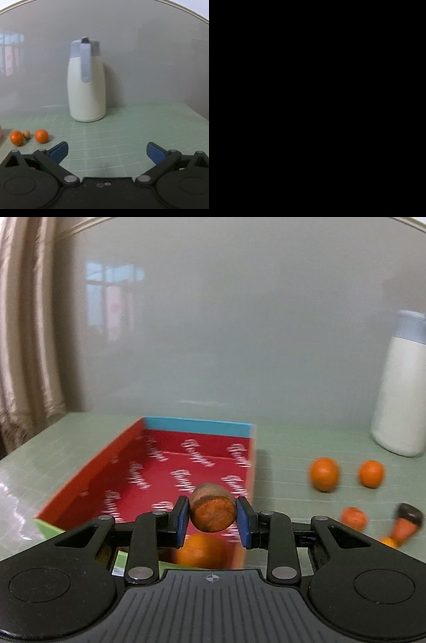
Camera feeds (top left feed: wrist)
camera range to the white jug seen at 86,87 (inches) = 14
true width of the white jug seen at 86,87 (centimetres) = 12
